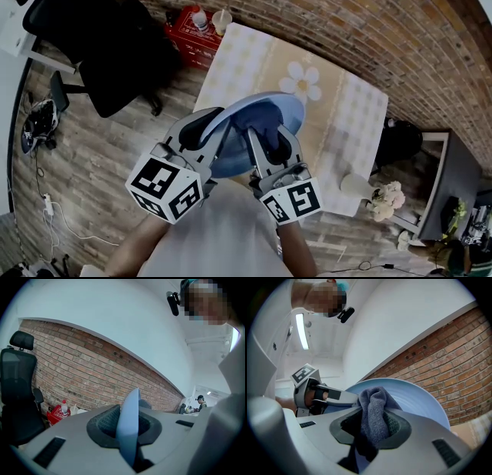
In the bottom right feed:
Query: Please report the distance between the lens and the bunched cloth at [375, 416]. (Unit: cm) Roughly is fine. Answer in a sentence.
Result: Measured from the camera, the bunched cloth at [375, 416] is 7 centimetres away.
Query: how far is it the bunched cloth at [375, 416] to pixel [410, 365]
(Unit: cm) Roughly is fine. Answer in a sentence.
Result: distance from the bunched cloth at [375, 416] to pixel [410, 365] is roughly 61 centimetres
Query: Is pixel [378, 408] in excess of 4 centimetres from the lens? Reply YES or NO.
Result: YES
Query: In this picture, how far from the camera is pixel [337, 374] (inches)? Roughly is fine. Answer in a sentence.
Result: The distance from the camera to pixel [337, 374] is 90 inches.
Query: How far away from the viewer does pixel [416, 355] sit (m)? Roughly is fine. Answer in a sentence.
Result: From the lens, pixel [416, 355] is about 0.44 metres away.
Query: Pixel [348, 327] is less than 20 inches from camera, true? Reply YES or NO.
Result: NO
